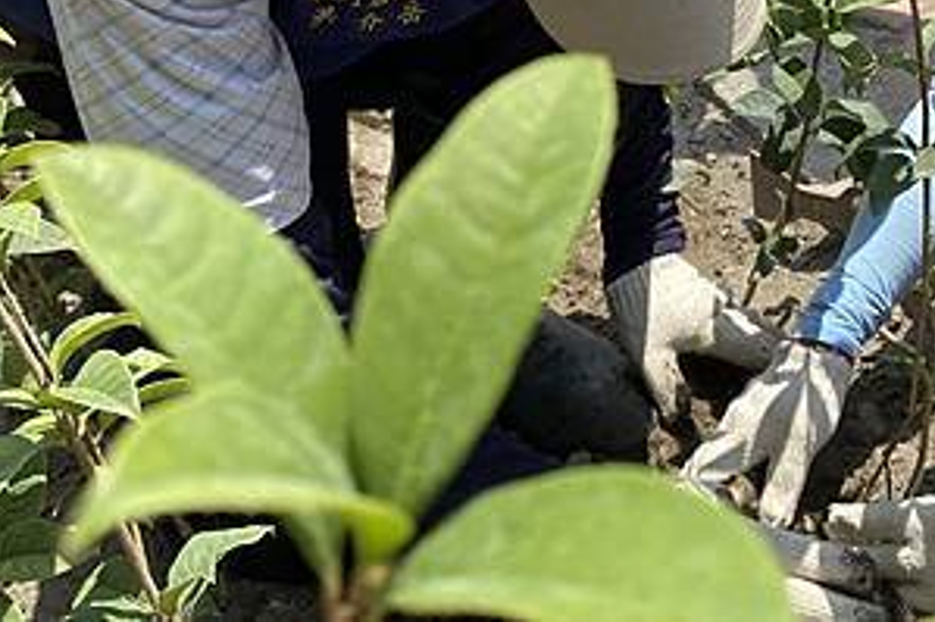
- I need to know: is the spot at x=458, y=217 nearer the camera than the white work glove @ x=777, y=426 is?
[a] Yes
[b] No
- [a]
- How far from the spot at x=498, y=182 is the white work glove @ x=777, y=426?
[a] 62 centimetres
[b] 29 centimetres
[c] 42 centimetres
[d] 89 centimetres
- [d]
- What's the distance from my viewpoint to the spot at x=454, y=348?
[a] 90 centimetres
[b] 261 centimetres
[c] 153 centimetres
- [a]
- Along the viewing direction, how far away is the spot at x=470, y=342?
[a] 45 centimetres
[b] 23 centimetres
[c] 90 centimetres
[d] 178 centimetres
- [c]
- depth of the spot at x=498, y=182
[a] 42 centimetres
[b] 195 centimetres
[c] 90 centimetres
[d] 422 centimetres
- [c]
